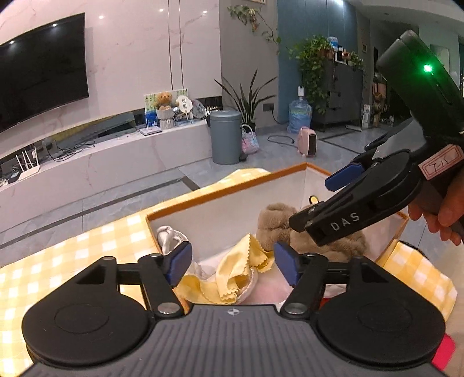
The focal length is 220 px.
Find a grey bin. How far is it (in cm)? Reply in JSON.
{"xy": [225, 136], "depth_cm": 153.7}
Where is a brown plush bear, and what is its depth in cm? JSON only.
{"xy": [278, 223], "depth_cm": 23.7}
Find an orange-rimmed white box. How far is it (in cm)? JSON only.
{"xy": [226, 190], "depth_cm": 30.0}
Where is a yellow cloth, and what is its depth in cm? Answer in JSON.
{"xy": [232, 274], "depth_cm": 19.0}
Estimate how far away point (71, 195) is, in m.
1.21
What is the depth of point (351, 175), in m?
0.20
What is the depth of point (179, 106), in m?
1.61
